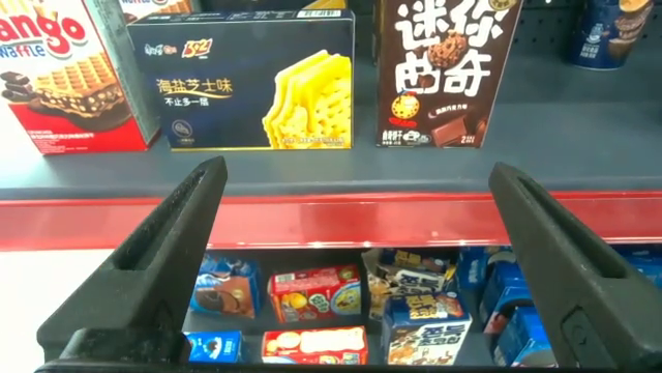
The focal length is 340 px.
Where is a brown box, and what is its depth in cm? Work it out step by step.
Pixel: (446, 72)
Edges: (378, 72), (501, 74)
Span in the image = √((501 - 378)² + (74 - 72)²) = 123 px
True span ≈ 9.1 cm
Distance from the camera = focal length · true span / span in the image = 340 · 9.1 / 123 = 25.2 cm
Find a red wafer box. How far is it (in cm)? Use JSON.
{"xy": [67, 72], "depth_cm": 25.5}
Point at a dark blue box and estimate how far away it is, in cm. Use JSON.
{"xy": [243, 77], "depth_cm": 25.4}
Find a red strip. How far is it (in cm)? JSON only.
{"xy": [341, 217], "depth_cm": 25.5}
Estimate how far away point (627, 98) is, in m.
0.37
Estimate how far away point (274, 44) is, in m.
0.24
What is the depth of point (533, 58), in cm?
46.3
